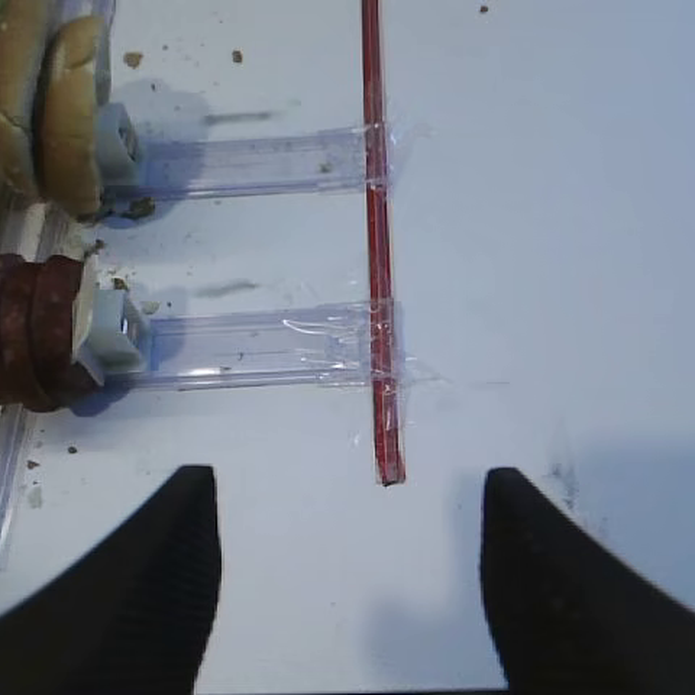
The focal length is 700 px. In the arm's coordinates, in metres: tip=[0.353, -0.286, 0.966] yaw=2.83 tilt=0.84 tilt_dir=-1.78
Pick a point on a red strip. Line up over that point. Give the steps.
Red strip: pixel (387, 426)
Spot straight below the gripper: (399, 608)
Error right in the picture ≈ -0.002 m
Error up in the picture ≈ 0.073 m
Picture right, in the arm's axes = (cos(yaw), sin(yaw)) = (cos(2.83), sin(2.83)) = (-0.952, 0.307)
Picture up, in the arm's axes = (-sin(yaw), cos(yaw)) = (-0.307, -0.952)
Move = error right * picture right + error up * picture up = -0.002 * (-0.952, 0.307) + 0.073 * (-0.307, -0.952) = (-0.021, -0.070) m
Goal = tip + move = (0.353, -0.286) + (-0.021, -0.070) = (0.332, -0.356) m
Distance to move = sqrt((-0.021)^2 + (-0.070)^2) = 0.073 m
Lined up before the move (within 0.02 m)? 0.073 >= 0.02, so no
